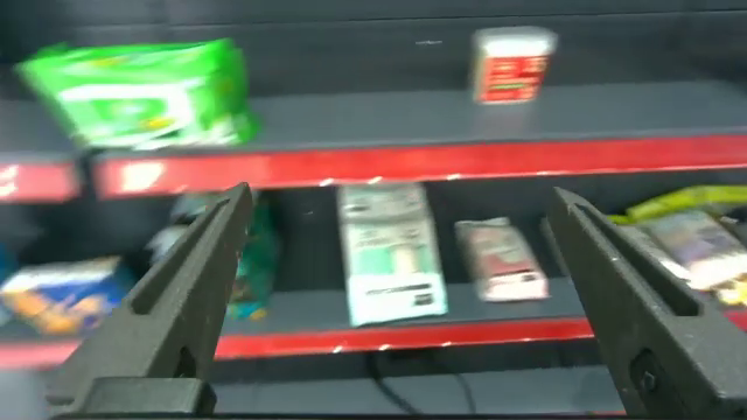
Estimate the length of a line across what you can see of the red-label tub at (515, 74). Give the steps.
Actual span ≈ 8.9 cm
Edges: (515, 27), (515, 103)
Apparent span = 103 - 27 = 76 px
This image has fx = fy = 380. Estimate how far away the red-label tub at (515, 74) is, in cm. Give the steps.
Distance from the camera = focal length × actual span / apparent span = 380 × 8.9 / 76 = 44.5 cm
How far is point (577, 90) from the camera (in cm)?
50.1
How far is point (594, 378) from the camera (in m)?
1.06
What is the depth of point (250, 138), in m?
0.44
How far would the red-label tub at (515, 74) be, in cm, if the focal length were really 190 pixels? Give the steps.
Distance from the camera = focal length × actual span / apparent span = 190 × 8.9 / 76 = 22.2 cm
